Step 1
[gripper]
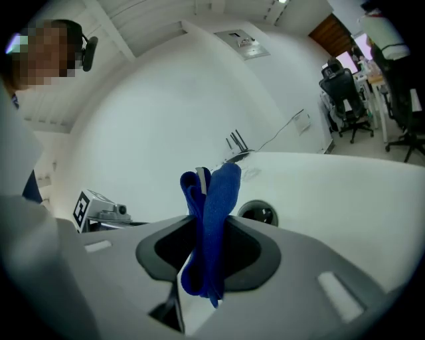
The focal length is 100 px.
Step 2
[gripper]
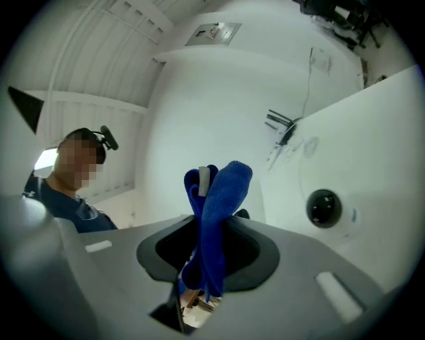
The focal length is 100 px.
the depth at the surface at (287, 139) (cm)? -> About 60.5 centimeters
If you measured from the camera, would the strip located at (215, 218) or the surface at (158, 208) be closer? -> The strip located at (215, 218)
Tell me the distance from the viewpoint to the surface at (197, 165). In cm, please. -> About 119.4 centimeters
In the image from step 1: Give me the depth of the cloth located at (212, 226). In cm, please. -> About 9.4 centimeters
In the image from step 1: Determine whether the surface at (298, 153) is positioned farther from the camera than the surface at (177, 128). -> No
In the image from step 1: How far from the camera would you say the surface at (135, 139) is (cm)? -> About 91.6 centimeters
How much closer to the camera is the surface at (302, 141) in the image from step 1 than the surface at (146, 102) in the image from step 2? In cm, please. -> 55.4 centimeters
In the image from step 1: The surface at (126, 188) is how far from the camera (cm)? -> About 97.1 centimeters
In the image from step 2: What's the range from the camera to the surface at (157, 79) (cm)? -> About 121.1 centimeters
